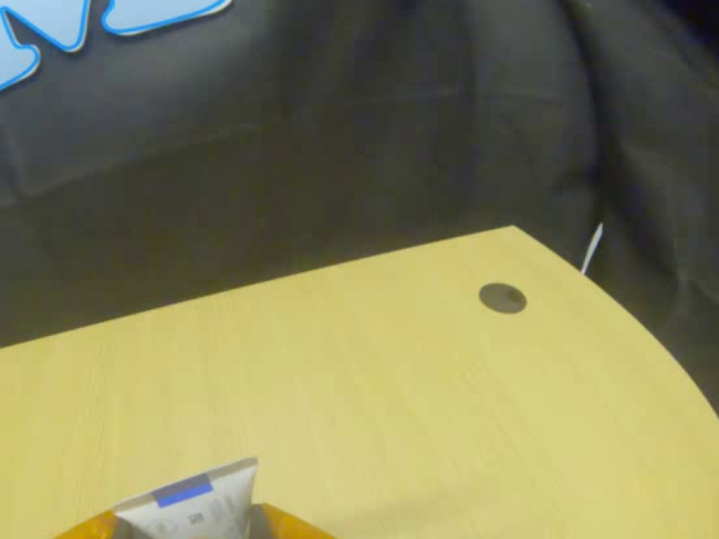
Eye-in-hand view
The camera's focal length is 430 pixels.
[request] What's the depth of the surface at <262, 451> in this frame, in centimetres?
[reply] About 28.8 cm.
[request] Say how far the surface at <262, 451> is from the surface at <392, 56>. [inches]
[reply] About 22.4 in.
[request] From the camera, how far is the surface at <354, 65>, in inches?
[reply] About 20.1 in.
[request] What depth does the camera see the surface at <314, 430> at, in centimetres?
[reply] About 31.0 cm.
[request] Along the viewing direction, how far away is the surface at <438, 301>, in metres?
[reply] About 0.468 m.
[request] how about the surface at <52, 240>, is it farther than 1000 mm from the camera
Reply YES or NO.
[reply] NO.
